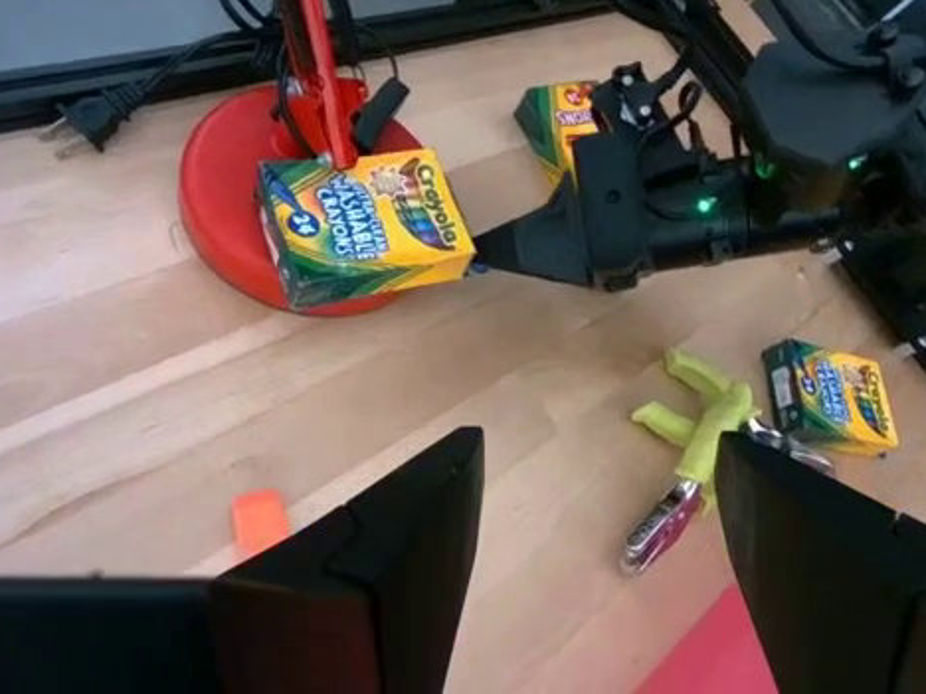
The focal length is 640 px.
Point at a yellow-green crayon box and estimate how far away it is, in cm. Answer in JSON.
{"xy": [367, 236], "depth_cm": 33.5}
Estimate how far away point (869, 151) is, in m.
0.277
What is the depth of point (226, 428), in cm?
31.5
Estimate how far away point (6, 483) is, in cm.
26.9
